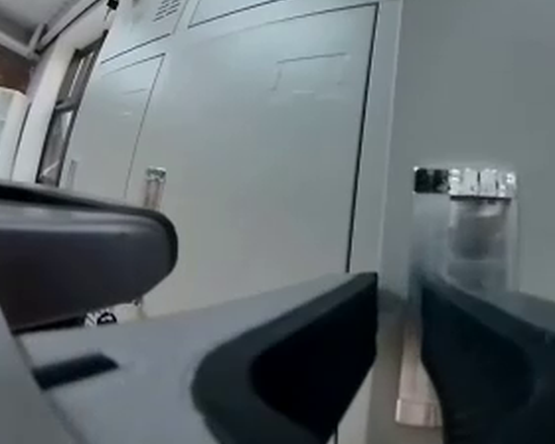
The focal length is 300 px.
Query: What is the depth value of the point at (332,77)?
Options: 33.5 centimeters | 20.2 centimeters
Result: 20.2 centimeters
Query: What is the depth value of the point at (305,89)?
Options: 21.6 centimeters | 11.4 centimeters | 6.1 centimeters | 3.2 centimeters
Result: 21.6 centimeters
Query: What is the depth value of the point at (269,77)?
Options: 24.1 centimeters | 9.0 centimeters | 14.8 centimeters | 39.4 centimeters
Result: 24.1 centimeters
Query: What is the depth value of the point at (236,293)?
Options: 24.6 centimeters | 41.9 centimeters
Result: 24.6 centimeters
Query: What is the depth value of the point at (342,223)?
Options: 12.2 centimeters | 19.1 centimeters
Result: 19.1 centimeters
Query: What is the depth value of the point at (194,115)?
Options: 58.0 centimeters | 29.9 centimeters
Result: 29.9 centimeters
